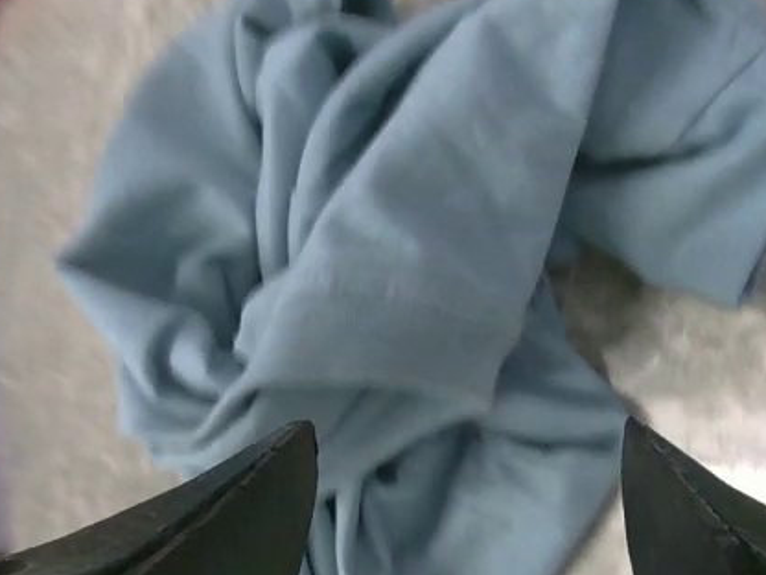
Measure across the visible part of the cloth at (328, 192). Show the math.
Real size ≈ 19.4 cm
Endpoints: (149, 73), (596, 372)
Size in pixels = √((596 - 149)² + (372 - 73)²) = 538 px
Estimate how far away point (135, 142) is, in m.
0.25
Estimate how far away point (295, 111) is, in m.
0.23
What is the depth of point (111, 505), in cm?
51.5
